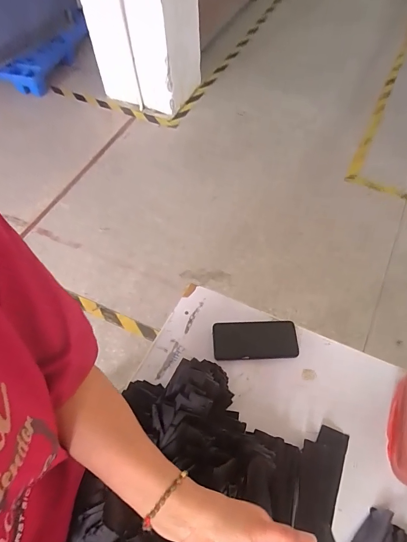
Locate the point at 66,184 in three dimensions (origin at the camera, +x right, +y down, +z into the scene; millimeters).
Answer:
(-838, -514, 2276)

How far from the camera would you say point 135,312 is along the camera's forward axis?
1654mm

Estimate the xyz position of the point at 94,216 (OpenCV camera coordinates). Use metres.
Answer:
(-0.603, -0.295, 2.039)

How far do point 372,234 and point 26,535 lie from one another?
7.466ft

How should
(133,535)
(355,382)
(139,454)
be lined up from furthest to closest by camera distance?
1. (355,382)
2. (133,535)
3. (139,454)

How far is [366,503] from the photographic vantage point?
0.521m

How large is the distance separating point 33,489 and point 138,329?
1292 millimetres

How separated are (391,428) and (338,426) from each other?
0.086 meters

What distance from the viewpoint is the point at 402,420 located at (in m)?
0.535

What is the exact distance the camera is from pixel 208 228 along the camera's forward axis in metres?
1.902

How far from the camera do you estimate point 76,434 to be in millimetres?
362

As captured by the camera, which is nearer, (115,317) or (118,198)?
(115,317)

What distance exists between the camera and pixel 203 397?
547 millimetres

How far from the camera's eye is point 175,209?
6.262 feet

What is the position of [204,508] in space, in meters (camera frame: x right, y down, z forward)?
(0.001, 0.241, 0.331)

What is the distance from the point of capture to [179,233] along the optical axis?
6.046ft

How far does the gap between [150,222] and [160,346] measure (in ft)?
4.115

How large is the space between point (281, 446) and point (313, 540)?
247 mm

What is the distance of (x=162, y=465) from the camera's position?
0.352 meters

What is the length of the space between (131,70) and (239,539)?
2.623 meters

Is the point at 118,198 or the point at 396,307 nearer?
the point at 396,307

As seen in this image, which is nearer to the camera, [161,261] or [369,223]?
[161,261]

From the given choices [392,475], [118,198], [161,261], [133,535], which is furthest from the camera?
[118,198]
